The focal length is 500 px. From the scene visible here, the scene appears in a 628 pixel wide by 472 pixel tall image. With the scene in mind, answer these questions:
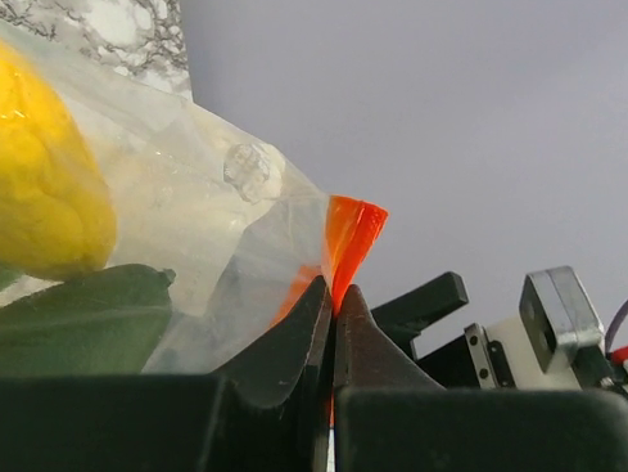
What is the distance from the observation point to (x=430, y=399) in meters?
0.03

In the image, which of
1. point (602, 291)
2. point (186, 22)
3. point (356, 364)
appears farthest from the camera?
point (602, 291)

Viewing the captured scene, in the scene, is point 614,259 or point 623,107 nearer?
point 623,107

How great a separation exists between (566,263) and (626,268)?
0.08m

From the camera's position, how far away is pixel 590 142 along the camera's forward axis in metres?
0.61

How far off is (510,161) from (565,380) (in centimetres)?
46.5

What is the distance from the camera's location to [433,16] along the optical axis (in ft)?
1.95

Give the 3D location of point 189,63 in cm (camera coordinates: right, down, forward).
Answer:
(-16.2, -22.6, 67.1)

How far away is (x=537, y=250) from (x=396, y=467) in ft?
2.43

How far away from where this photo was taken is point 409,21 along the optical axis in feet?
1.98

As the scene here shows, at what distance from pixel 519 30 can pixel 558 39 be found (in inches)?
1.84

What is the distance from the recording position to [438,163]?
67.4 cm

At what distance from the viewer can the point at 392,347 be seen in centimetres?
9.2

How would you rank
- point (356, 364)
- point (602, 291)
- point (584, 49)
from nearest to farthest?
1. point (356, 364)
2. point (584, 49)
3. point (602, 291)

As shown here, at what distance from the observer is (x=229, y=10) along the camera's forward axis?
636 mm

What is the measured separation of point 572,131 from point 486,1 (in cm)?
19.6

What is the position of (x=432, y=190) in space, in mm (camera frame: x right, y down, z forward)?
(166, -63, 694)

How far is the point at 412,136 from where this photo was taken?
66.6 cm

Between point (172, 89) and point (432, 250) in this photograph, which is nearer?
point (172, 89)

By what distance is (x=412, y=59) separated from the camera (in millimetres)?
622

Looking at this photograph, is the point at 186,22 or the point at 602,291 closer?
the point at 186,22

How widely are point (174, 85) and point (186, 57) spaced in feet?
0.17

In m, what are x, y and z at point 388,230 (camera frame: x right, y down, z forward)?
(0.110, -0.008, 0.736)
